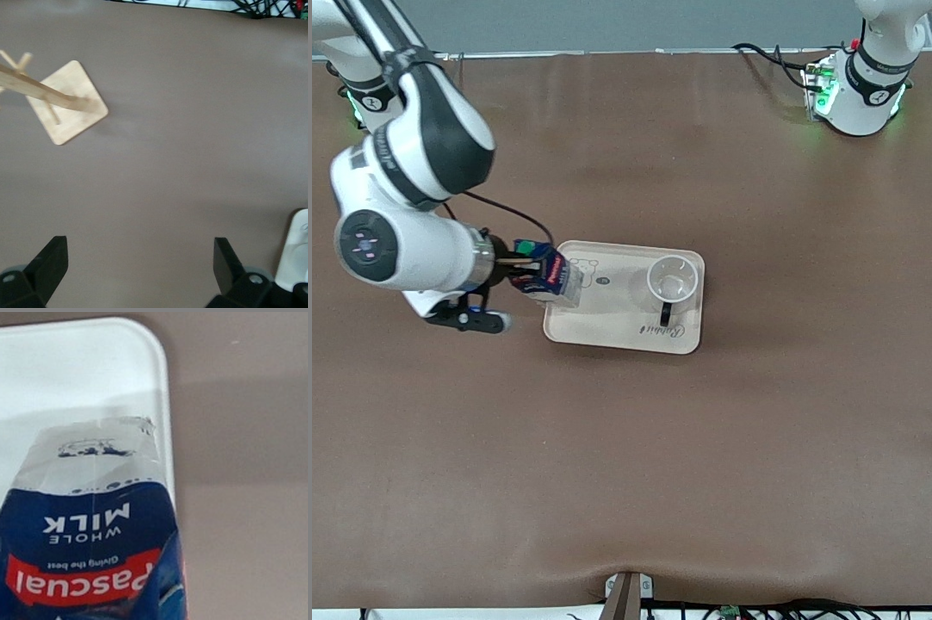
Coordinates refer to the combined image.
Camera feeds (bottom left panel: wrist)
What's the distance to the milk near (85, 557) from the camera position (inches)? Approx. 6.7 inches
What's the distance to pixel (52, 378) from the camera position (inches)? Approx. 13.8 inches
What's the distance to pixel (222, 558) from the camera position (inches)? Approx. 16.8 inches
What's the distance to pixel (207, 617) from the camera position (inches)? Approx. 18.1 inches
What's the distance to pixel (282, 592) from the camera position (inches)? Approx. 17.2 inches
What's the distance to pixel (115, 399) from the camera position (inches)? Approx. 13.9 inches
